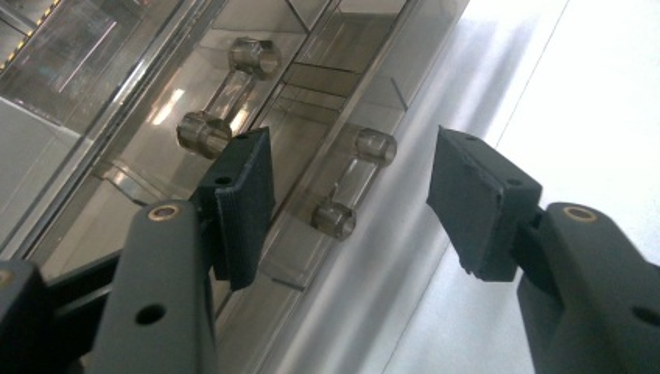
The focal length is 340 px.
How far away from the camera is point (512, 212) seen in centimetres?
7.2

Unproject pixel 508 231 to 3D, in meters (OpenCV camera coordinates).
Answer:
(0.039, 0.010, 0.074)

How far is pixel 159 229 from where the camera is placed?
0.07 m

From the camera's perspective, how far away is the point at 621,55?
0.13m

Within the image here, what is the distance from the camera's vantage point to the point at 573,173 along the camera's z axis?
0.12m

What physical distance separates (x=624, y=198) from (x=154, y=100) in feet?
0.48

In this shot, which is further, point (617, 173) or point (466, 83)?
point (466, 83)

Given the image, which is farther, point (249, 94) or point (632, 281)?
point (249, 94)

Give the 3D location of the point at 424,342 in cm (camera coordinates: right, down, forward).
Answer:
(3.4, 5.6, 12.2)

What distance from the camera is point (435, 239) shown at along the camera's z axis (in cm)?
13.5

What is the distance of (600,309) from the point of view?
0.05m

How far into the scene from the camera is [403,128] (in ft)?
0.53

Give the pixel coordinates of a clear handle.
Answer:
(354, 183)

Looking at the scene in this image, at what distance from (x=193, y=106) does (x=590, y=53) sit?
6.04 inches

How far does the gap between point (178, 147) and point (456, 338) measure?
0.359ft

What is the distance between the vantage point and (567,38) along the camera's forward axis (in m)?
0.14

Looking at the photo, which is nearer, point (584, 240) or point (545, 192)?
point (584, 240)

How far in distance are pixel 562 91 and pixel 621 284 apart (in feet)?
0.36
